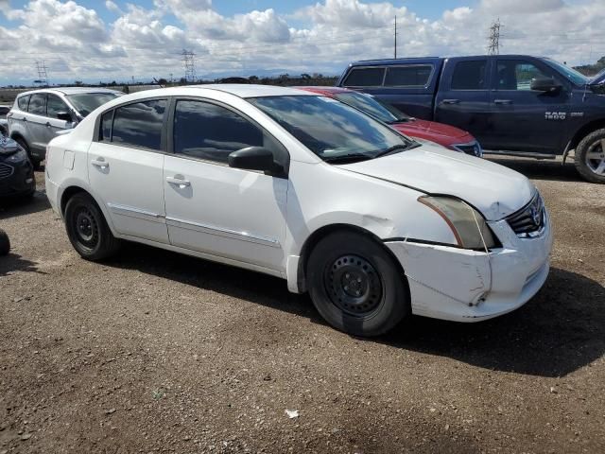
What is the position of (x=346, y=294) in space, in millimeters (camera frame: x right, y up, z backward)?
(300, -462, -3613)

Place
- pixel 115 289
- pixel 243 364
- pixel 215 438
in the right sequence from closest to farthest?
pixel 215 438 → pixel 243 364 → pixel 115 289

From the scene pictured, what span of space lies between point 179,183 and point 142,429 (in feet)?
6.69

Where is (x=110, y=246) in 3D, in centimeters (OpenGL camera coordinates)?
(-187, -19, -514)

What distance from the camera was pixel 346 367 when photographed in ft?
10.7

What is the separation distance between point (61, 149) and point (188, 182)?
181 centimetres

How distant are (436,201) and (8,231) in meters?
5.98

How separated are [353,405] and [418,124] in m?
5.80

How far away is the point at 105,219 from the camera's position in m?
5.02

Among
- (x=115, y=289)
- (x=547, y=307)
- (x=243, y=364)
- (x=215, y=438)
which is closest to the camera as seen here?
(x=215, y=438)

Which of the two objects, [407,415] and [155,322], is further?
[155,322]

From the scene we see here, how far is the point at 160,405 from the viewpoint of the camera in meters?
2.95

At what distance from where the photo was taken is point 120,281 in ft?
15.9

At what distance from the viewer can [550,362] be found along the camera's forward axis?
127 inches

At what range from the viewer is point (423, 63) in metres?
9.87

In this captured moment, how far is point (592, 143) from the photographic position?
329 inches

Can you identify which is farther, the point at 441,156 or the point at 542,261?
the point at 441,156

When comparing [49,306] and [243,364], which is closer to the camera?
[243,364]

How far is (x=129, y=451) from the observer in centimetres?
259

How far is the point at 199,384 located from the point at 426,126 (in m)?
5.89

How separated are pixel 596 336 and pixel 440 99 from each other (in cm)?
684

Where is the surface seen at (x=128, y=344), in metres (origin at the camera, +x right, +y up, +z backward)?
(-1.20, -0.81, -3.65)

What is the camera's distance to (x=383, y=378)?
314 cm
